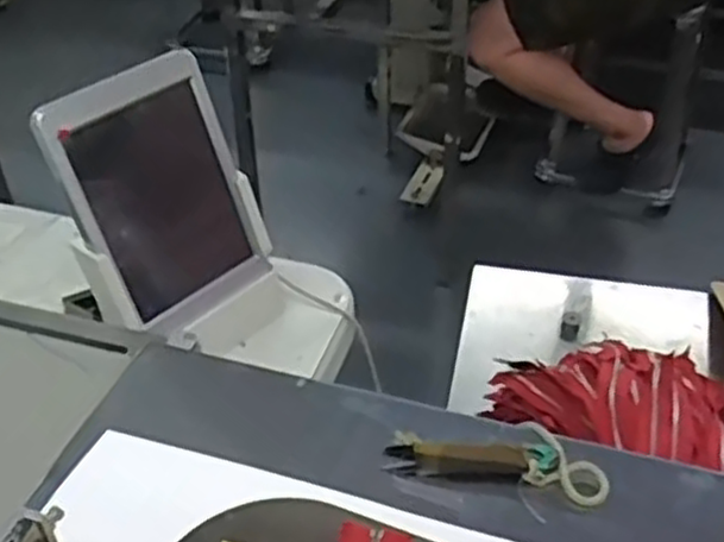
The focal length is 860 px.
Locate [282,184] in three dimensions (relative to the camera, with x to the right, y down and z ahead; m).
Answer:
(-0.202, -0.218, 2.218)

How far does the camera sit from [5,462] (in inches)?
21.92

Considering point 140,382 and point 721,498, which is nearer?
point 721,498

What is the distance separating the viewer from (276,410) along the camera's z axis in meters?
0.564

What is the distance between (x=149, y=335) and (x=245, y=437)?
14.0 centimetres

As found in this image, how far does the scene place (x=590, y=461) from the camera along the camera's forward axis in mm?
520

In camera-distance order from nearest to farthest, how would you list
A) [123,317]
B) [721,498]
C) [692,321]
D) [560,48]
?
[721,498], [123,317], [692,321], [560,48]

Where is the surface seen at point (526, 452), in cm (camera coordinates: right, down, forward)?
(10.1, 11.1, 52.1)

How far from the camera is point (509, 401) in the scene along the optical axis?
85.5 centimetres

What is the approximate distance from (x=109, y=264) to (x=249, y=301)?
0.151m

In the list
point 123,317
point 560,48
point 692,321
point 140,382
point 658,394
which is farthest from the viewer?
point 560,48

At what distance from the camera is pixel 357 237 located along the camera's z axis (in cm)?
221.8

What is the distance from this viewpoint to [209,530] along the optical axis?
1.611ft

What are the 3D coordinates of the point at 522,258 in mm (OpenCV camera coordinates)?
(428, -33, 2290)

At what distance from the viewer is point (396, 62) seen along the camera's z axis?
2533 mm

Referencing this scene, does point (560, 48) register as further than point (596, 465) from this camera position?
Yes

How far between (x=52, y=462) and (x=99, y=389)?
0.202 ft

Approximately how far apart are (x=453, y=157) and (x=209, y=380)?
167.2 centimetres

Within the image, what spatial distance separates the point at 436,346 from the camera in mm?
1848

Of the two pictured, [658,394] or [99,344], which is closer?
[99,344]

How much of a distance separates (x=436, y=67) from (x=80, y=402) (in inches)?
80.94

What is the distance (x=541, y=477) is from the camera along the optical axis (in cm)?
51.2
